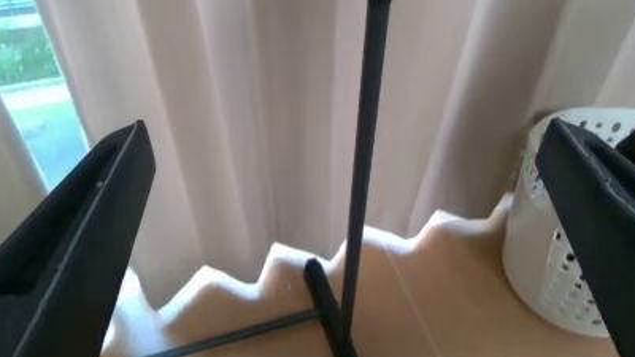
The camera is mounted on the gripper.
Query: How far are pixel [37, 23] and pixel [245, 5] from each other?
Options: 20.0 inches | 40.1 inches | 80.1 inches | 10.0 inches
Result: 10.0 inches
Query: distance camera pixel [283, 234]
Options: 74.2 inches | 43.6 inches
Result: 43.6 inches
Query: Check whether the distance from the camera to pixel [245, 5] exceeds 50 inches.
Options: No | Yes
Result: No
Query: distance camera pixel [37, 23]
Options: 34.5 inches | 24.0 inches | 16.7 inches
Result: 24.0 inches
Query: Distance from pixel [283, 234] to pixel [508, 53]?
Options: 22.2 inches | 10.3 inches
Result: 22.2 inches
